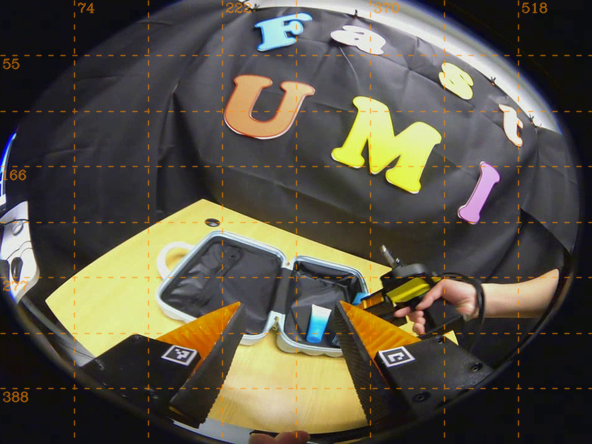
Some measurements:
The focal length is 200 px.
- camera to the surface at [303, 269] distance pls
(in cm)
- 54.1 cm
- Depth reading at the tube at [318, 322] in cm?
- 38.0 cm
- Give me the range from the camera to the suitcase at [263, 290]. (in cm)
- 40.2 cm
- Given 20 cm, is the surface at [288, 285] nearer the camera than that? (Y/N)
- N
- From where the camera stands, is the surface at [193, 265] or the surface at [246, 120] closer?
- The surface at [193, 265]
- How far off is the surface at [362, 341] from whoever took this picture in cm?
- 8.7 cm
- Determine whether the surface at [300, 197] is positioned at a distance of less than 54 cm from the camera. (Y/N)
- N
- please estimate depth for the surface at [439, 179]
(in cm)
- 57.1 cm
